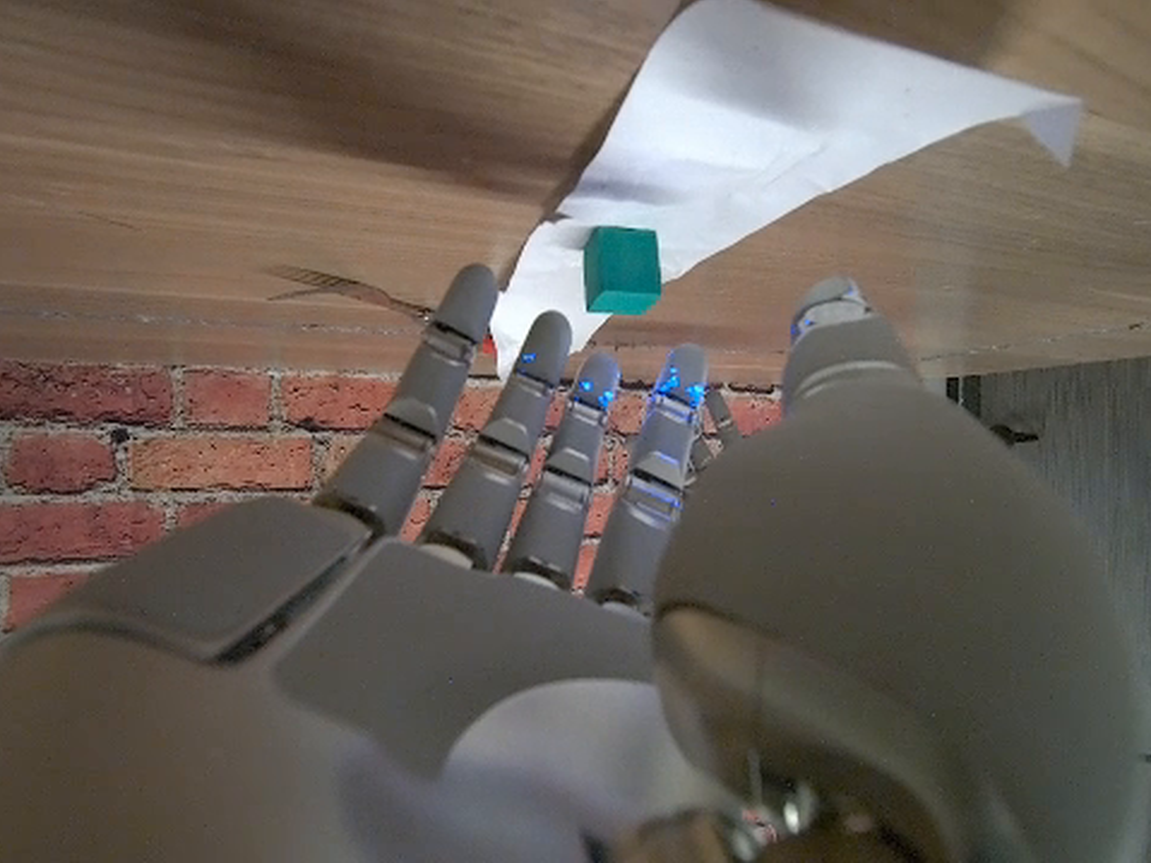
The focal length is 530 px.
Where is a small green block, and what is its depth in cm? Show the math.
Pixel: (621, 265)
Edge pixels: (585, 270), (659, 270)
Size in the image = 659 - 585 = 74 px
Physical size ≈ 3.1 cm
Distance = focal length · physical size / size in the image = 530 · 3.1 / 74 = 22.2 cm
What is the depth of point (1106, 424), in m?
1.456
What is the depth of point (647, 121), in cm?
14.5
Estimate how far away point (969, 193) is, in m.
0.190
